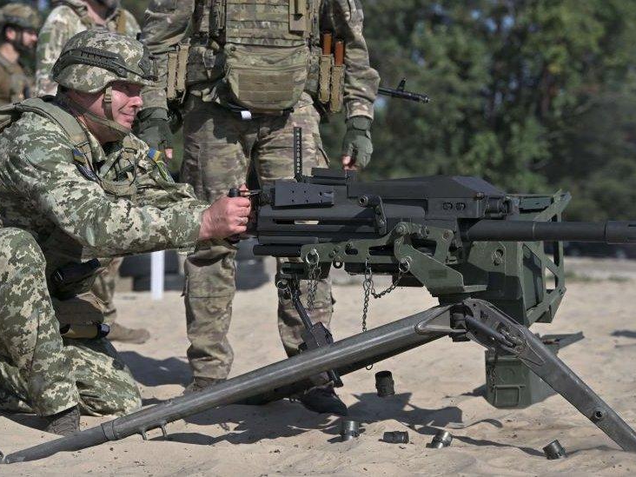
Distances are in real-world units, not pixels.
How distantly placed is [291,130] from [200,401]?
189 centimetres

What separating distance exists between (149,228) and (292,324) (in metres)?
1.32

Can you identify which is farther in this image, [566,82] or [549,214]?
[566,82]

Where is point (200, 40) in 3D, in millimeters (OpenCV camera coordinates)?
(-611, -1028, 5695)

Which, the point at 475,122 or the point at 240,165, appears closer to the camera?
the point at 240,165

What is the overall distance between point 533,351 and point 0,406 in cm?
249

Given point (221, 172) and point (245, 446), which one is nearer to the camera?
point (245, 446)

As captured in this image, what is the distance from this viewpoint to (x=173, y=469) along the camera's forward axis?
4163 mm

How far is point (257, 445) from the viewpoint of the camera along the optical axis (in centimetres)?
462

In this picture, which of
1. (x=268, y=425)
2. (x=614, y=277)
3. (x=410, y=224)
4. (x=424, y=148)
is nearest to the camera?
(x=410, y=224)

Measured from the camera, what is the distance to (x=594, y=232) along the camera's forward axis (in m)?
3.97

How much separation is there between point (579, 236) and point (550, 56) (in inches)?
983

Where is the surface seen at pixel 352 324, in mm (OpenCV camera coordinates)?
(257, 644, 8201)

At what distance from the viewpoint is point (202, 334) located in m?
5.55

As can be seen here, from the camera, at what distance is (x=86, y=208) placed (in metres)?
4.41

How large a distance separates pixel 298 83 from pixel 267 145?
361mm

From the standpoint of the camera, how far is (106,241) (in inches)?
173

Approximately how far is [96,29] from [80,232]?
109 cm

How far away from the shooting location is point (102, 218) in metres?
4.39

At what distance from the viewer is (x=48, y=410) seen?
4647mm

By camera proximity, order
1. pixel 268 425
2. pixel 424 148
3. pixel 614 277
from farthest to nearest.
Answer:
pixel 424 148 → pixel 614 277 → pixel 268 425

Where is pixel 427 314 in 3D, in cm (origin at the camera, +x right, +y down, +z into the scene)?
(43, 30, 428)

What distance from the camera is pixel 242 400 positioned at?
548 cm
